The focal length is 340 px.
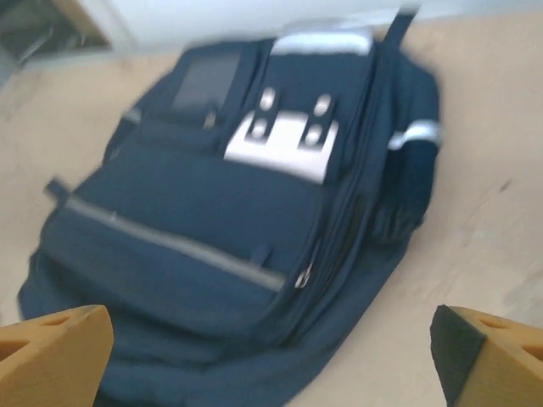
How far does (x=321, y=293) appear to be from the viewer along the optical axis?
256 millimetres

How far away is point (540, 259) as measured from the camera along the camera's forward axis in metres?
0.274

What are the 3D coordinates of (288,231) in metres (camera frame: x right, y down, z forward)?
(0.015, 0.025, 0.270)

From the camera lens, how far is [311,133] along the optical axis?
32.5 cm

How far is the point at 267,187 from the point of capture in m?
0.300

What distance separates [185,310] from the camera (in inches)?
9.47

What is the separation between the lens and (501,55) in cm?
38.0

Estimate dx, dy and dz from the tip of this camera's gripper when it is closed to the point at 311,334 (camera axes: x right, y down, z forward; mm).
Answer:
(28, 58, 136)

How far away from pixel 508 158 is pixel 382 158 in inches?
5.22

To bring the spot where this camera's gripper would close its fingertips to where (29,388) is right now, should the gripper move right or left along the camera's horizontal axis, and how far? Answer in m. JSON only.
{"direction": "left", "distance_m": 0.048}

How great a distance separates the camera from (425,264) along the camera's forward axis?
29.8 centimetres

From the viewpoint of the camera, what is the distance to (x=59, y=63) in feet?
2.239

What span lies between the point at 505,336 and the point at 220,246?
22.1 cm

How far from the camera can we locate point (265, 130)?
345 millimetres

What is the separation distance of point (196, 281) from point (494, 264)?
0.248m

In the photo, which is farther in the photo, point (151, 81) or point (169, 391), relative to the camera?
point (151, 81)

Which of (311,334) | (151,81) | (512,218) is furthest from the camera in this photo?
(151,81)

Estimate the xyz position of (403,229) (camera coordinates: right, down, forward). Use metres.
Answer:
(0.106, 0.022, 0.264)

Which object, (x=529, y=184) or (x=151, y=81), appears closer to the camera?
(x=529, y=184)

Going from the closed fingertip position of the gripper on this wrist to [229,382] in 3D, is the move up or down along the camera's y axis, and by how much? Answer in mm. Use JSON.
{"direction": "down", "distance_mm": 90}

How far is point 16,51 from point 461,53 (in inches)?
35.00

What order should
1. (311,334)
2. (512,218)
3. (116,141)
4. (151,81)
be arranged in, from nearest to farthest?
(311,334), (512,218), (116,141), (151,81)

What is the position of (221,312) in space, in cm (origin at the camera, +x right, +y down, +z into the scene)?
(-3.4, 7.9, 23.7)

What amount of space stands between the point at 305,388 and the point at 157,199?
8.42 inches

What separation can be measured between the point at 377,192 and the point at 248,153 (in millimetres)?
130

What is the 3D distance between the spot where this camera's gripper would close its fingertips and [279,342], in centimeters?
15.4

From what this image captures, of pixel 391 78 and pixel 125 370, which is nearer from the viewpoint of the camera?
pixel 125 370
